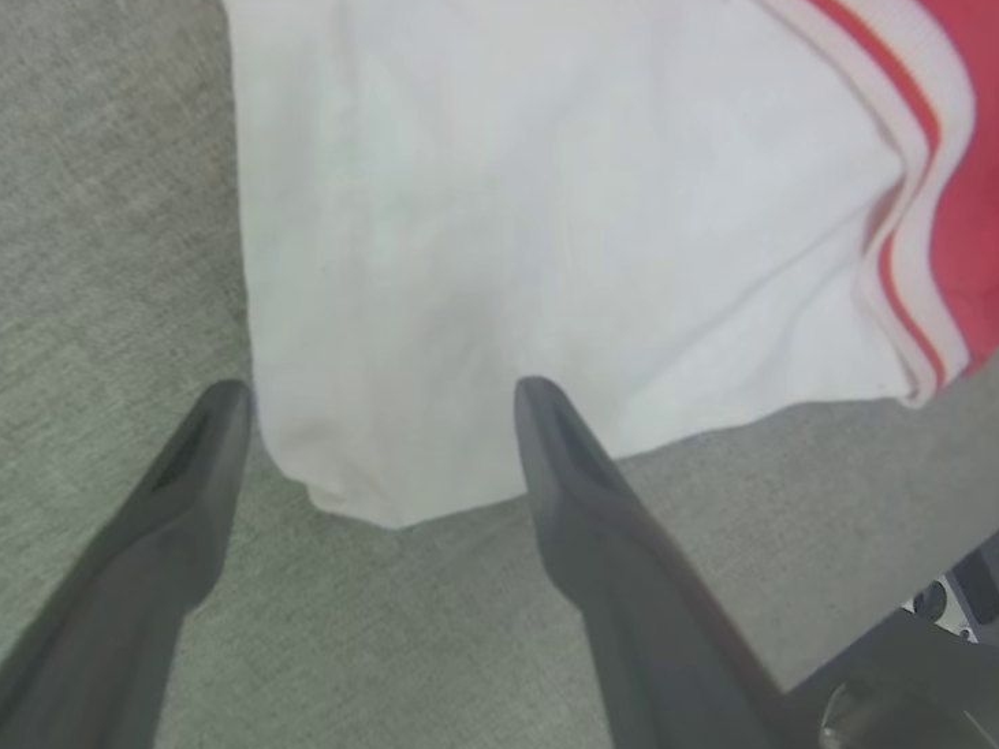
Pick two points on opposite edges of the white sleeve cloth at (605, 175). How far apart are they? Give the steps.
True size ≈ 12.5 cm
Edges: (241, 209), (892, 149)
Size in pixels = sqrt((892 - 241)^2 + (209 - 149)^2) = 654 px
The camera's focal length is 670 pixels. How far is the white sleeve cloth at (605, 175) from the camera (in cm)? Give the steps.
Depth = focal length * true size / size in pixels = 670 * 12.5 / 654 = 12.8 cm
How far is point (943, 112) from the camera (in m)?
0.13
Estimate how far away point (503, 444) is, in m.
0.13
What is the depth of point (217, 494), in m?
0.09
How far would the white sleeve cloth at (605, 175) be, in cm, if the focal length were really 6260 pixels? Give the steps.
Depth = focal length * true size / size in pixels = 6260 * 12.5 / 654 = 119.6 cm
